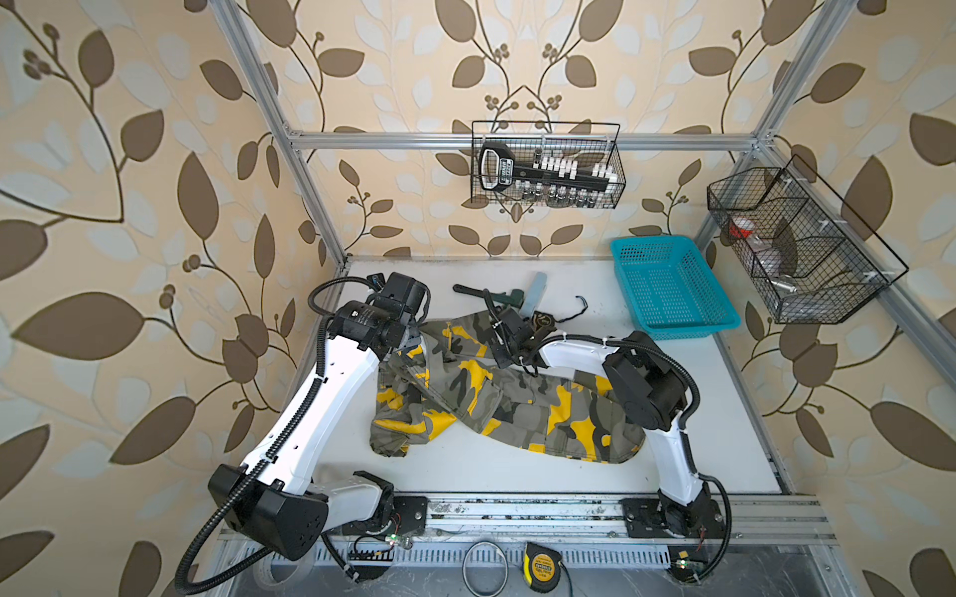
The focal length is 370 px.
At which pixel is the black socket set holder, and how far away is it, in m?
(500, 166), 0.859 m
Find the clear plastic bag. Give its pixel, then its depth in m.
(775, 264), 0.814 m
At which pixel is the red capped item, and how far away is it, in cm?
(743, 227), 82.1 cm
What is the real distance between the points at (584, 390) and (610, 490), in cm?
21.4
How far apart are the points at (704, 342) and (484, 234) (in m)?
0.719
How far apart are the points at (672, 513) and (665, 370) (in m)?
0.290
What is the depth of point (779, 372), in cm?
88.9
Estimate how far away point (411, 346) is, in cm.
67.5
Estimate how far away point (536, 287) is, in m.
1.109
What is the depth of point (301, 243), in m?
1.055
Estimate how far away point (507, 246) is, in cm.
124.2
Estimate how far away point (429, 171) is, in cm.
102.0
